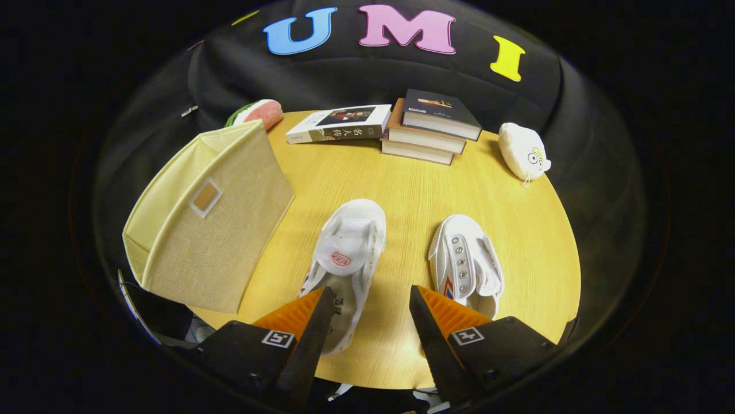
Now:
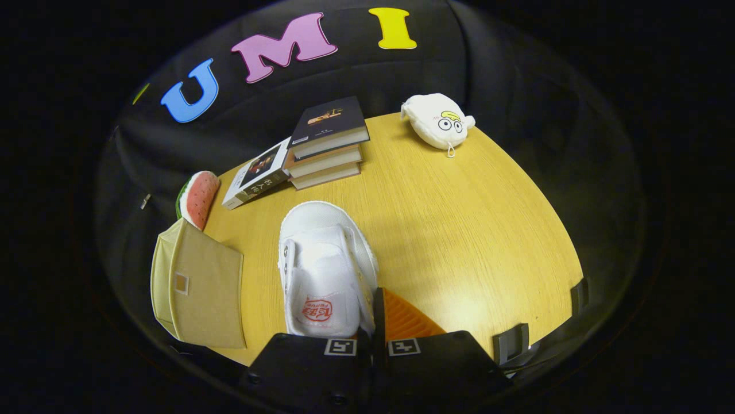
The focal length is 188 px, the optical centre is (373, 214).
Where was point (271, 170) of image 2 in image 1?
[366, 122]
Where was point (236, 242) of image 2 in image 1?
[289, 179]
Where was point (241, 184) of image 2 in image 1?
[319, 123]
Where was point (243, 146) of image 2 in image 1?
[320, 96]
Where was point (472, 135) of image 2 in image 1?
[542, 177]
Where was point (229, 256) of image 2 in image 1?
[282, 190]
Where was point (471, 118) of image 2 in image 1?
[549, 163]
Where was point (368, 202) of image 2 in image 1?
[455, 194]
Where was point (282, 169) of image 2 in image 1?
[382, 126]
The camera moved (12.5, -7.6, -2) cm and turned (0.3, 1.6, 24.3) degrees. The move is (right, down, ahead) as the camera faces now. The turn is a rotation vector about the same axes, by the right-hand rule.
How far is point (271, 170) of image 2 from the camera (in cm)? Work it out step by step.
Match in image 1: (366, 122)
Lens distortion: too large to triangulate
Depth by eye: about 38.7 cm
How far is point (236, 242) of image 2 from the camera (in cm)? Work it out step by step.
Match in image 1: (289, 179)
Lens distortion: too large to triangulate
Depth by eye: about 37.8 cm
